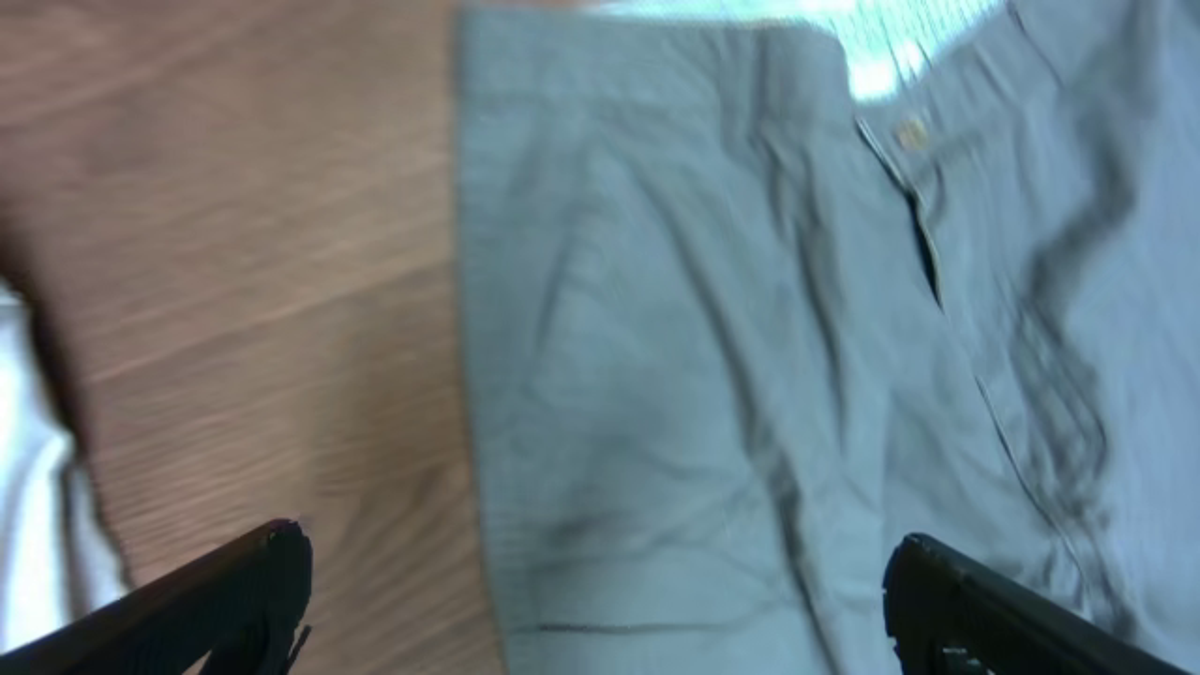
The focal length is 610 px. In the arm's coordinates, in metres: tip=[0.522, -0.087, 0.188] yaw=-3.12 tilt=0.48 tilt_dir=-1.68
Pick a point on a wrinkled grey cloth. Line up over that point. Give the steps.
Wrinkled grey cloth: pixel (831, 308)
Where the gripper would land: (572, 417)
Offset right in the image ≈ 0.125 m
Offset up in the image ≈ 0.053 m
Image right, in the arm's axes = (cos(yaw), sin(yaw)) = (cos(-3.12), sin(-3.12)) = (-1.000, -0.022)
Image up, in the arm's axes = (-sin(yaw), cos(yaw)) = (0.022, -1.000)
Move = offset right × image right + offset up × image up = 0.125 × (-1.000, -0.022) + 0.053 × (0.022, -1.000) = (-0.124, -0.056) m
New position = tip + move = (0.522, -0.087) + (-0.124, -0.056) = (0.398, -0.143) m
Distance to move = √((-0.124)² + (-0.056)²) = 0.136 m
Lined up before moving (within 0.02 m)? 0.136 ≥ 0.02, so no
